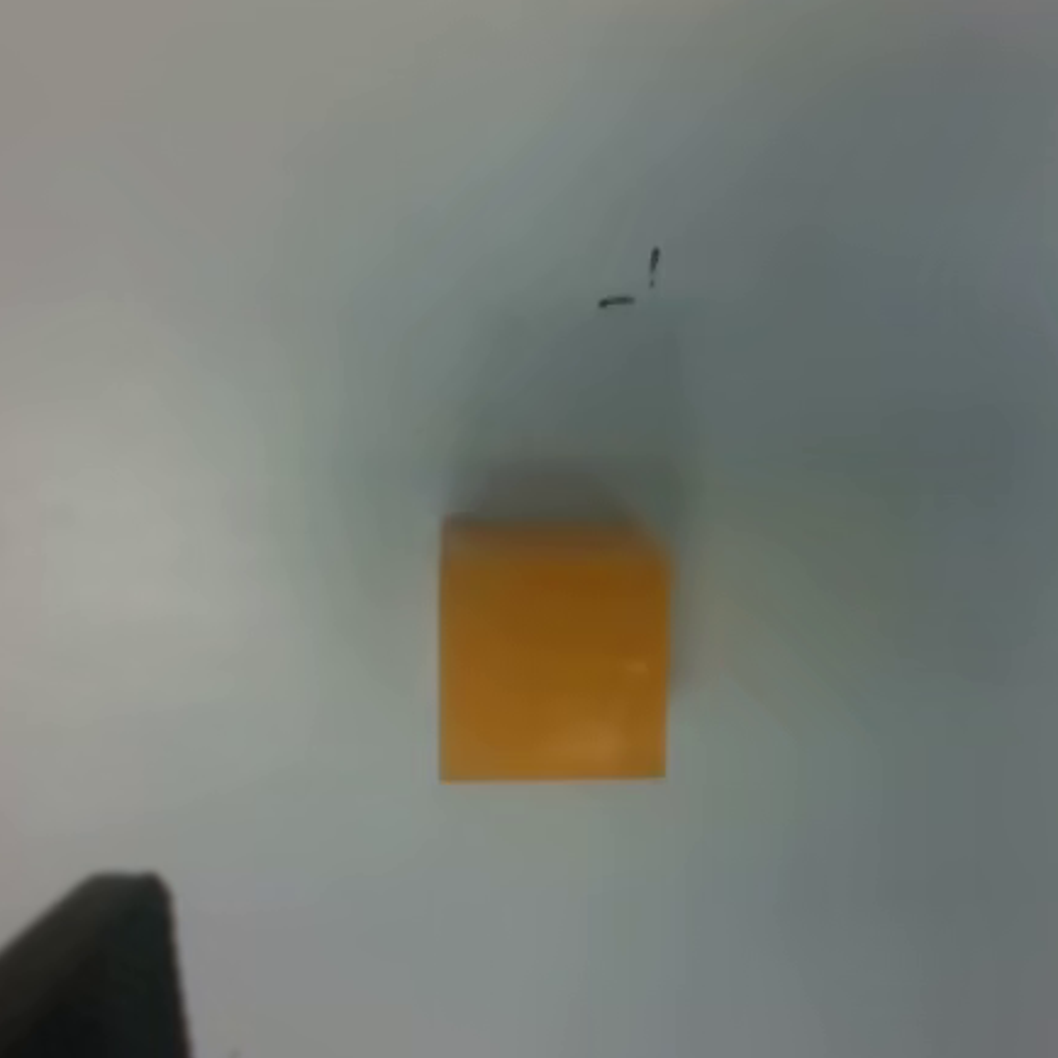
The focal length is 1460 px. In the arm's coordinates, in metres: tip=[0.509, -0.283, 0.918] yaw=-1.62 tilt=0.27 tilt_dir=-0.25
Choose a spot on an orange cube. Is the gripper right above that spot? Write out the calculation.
Orange cube: at (549, 652)
Spot straight below the gripper: (547, 644)
Error right in the picture ≈ 0.000 m
Error up in the picture ≈ -0.001 m
Picture right, in the arm's axes = (cos(yaw), sin(yaw)) = (cos(-1.62), sin(-1.62)) = (-0.049, -0.999)
Picture up, in the arm's axes = (-sin(yaw), cos(yaw)) = (0.999, -0.049)
Move = error right × picture right + error up × picture up = 0.000 × (-0.049, -0.999) + (-0.001) × (0.999, -0.049) = (-0.001, 0.000) m
New position = tip + move = (0.509, -0.283) + (-0.001, 0.000) = (0.508, -0.283) m
Distance to move = √((-0.001)² + 0.000²) = 0.001 m
Lined up (within 0.02 m)? 0.001 < 0.02, so yes
